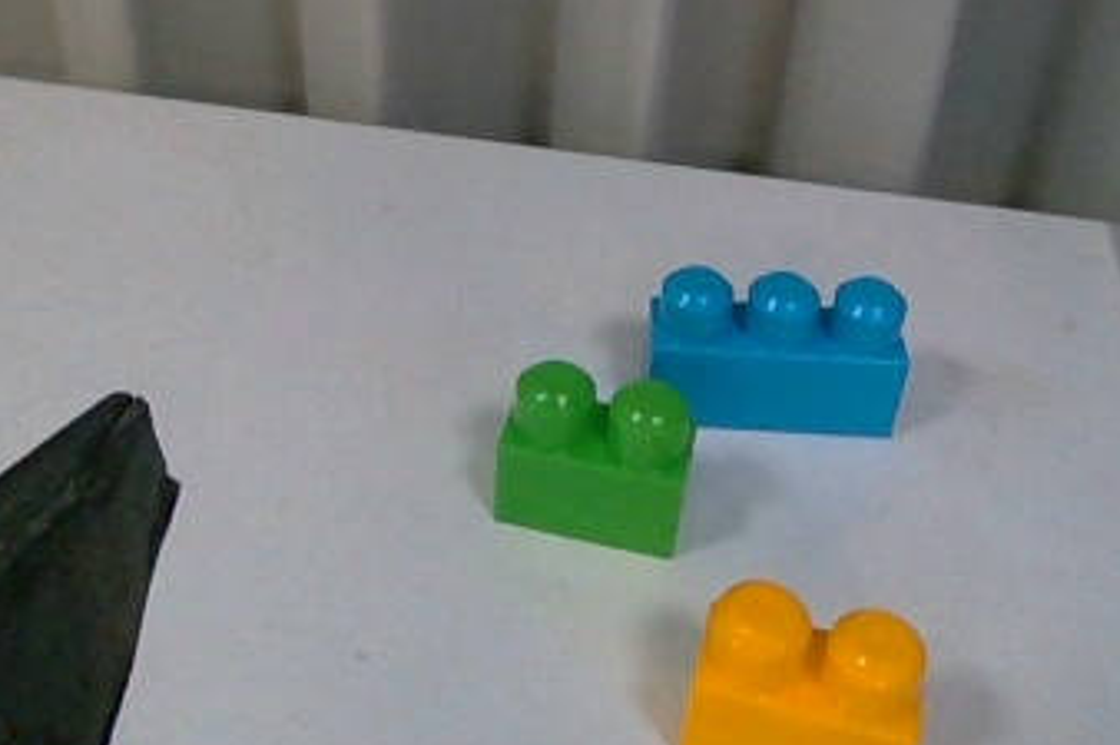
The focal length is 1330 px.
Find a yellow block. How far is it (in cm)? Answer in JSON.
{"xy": [806, 700], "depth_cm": 36.1}
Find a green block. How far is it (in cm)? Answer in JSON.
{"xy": [598, 458], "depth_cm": 43.6}
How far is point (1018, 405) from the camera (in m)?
0.531
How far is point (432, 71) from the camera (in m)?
0.723
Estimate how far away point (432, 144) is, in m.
0.687
